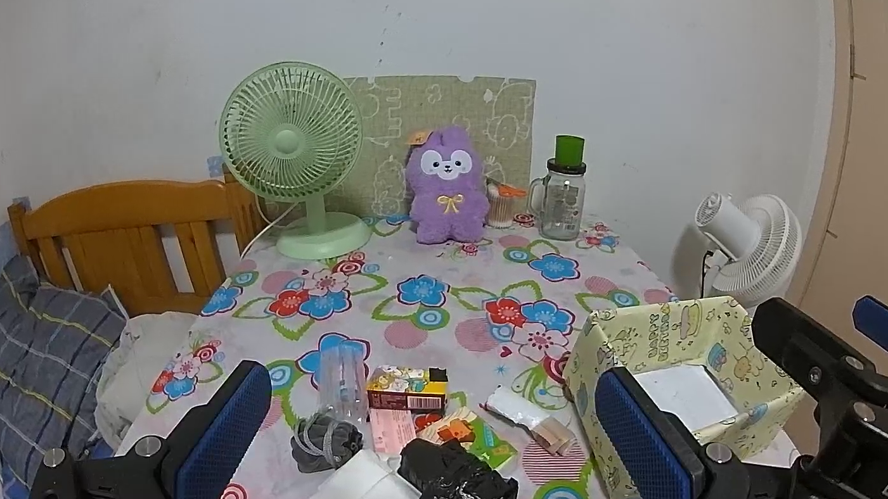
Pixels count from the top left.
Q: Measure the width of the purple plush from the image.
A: It measures about 12.9cm.
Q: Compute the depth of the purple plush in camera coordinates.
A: About 67.9cm from the camera.
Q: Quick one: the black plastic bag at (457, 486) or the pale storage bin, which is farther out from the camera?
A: That would be the pale storage bin.
